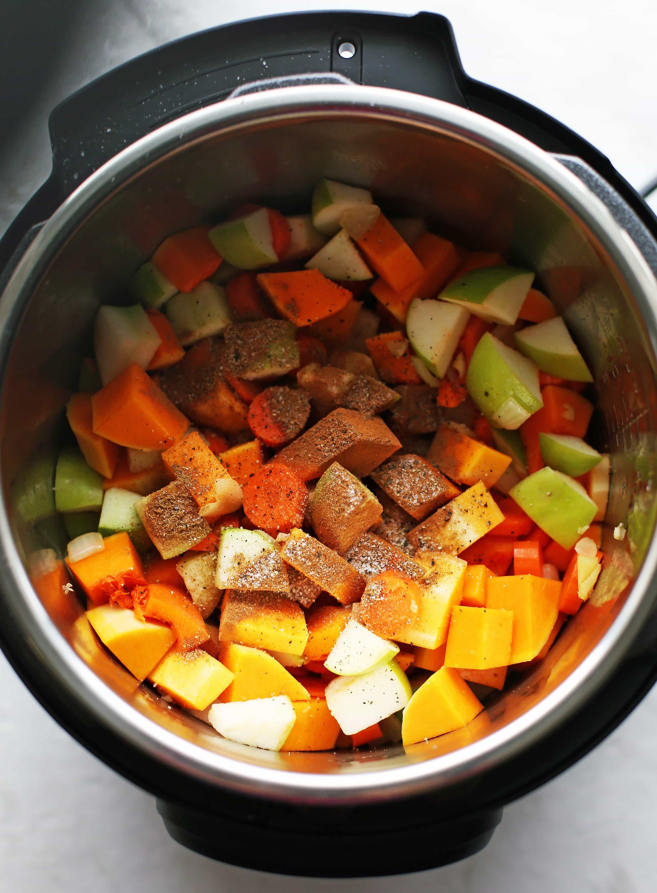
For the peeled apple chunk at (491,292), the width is 21 millimetres.
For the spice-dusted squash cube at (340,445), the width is 24 millimetres.
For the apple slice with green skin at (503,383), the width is 27 millimetres.
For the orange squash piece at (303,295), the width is 22 millimetres.
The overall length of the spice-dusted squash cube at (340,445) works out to 46 millimetres.
